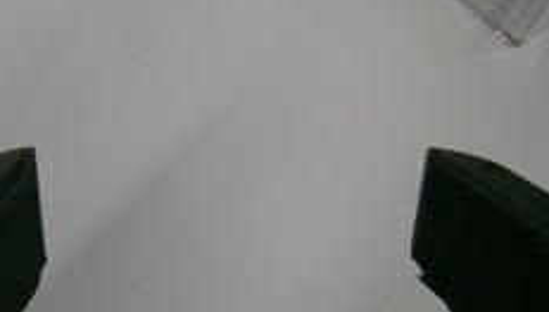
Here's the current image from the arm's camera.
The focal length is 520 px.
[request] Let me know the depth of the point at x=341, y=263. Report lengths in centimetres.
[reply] roughly 22 cm
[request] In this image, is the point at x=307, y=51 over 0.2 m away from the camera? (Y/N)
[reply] Y
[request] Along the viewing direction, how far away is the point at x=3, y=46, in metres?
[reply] roughly 0.19 m
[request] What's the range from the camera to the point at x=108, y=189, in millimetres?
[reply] roughly 191 mm
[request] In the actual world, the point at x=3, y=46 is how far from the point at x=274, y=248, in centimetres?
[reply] roughly 14 cm
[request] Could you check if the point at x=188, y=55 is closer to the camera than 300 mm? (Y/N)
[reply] Y
